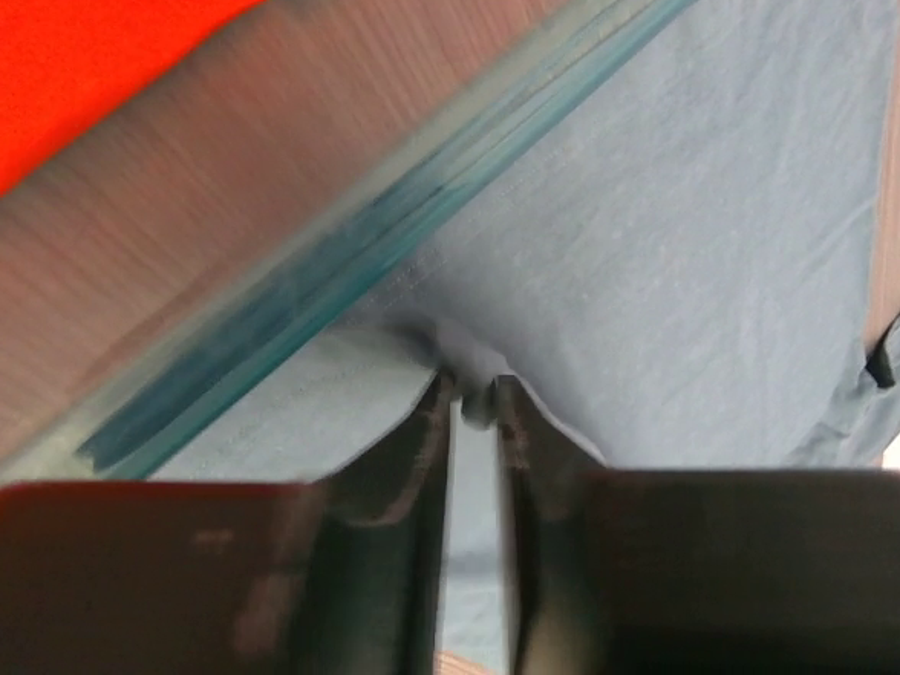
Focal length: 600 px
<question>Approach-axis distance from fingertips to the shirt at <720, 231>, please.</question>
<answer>13.2cm in the pointing direction.</answer>
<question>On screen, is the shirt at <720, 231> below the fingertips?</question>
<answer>No.</answer>
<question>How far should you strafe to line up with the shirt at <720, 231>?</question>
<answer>I'd say 11.5cm right.</answer>
